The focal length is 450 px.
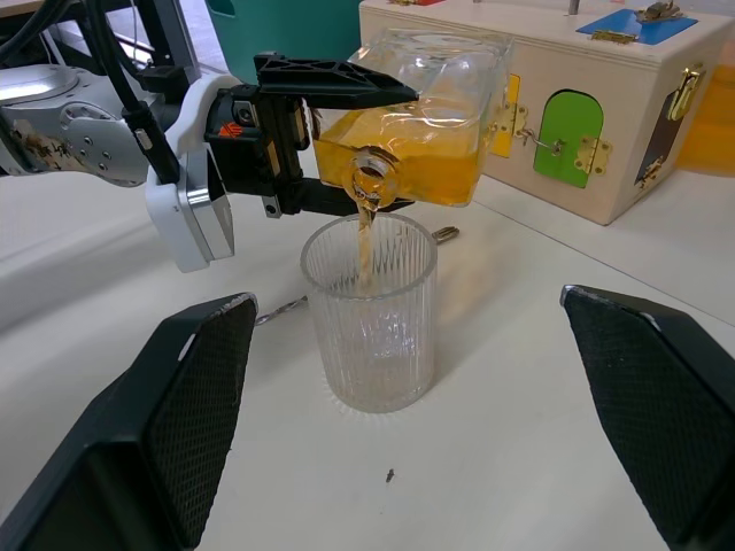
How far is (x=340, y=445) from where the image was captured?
0.243 metres

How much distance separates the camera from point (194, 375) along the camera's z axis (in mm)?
69

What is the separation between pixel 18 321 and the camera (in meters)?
0.324

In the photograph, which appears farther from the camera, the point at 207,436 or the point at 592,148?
the point at 592,148

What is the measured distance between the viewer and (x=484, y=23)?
37.4cm

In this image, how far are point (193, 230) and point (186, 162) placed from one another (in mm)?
31

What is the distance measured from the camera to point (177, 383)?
0.209 feet

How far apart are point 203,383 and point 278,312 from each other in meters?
0.249

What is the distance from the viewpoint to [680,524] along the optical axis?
2.65 inches

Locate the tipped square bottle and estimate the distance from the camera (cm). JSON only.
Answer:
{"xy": [419, 125], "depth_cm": 21.5}

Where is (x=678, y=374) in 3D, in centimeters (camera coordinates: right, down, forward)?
(4.6, 1.5, 6.6)

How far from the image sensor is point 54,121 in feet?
0.789

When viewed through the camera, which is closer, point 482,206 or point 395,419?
point 395,419

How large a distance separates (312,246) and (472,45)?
14.6 cm

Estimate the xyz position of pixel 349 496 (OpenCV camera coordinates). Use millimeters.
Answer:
(-9, 112, 223)

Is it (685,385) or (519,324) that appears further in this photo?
(519,324)

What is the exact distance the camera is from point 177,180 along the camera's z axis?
0.191 meters

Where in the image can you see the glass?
[369,309]

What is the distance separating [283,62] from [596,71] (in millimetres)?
229
